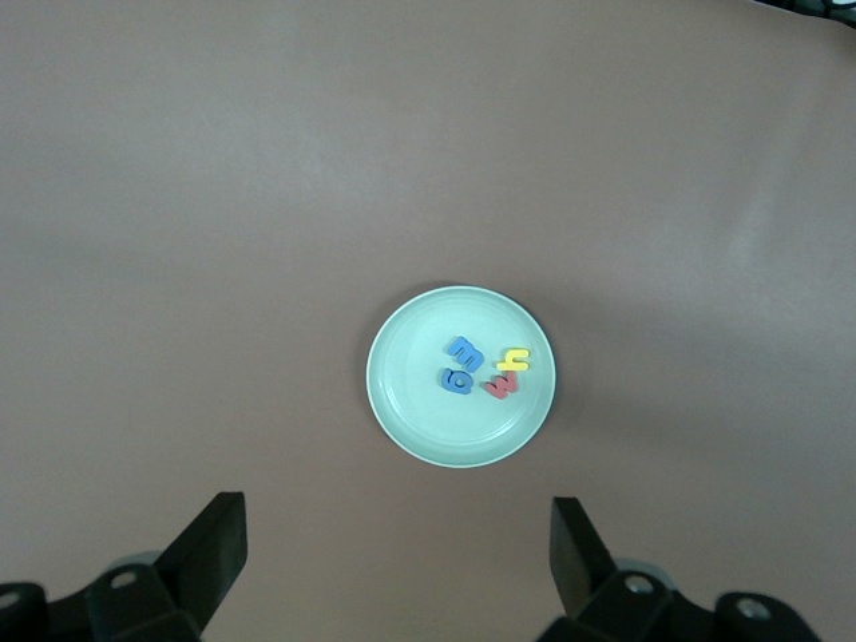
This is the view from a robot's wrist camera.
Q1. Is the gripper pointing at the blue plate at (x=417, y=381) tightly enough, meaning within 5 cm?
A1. Yes.

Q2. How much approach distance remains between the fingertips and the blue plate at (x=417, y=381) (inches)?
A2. 16.0 in in the pointing direction.

